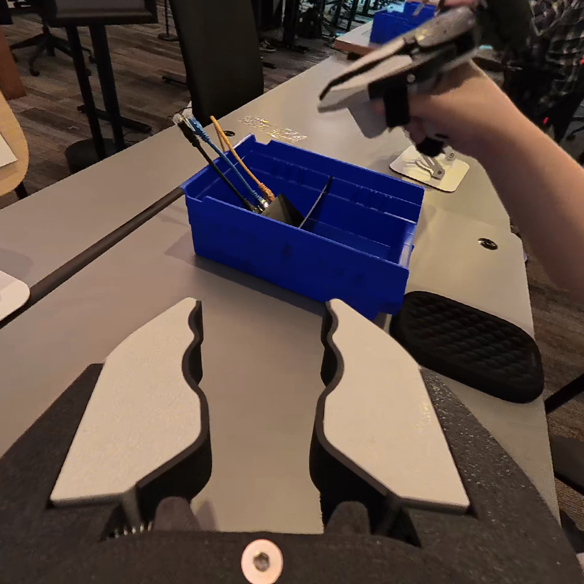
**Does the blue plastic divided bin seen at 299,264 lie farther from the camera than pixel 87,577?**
Yes.

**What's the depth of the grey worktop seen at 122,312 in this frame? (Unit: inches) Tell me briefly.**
In this image, the depth of the grey worktop seen at 122,312 is roughly 15.2 inches.

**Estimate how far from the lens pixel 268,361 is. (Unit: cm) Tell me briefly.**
From the lens, pixel 268,361 is about 37.8 centimetres away.

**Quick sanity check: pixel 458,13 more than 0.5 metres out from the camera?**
No.

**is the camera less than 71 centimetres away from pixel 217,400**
Yes.

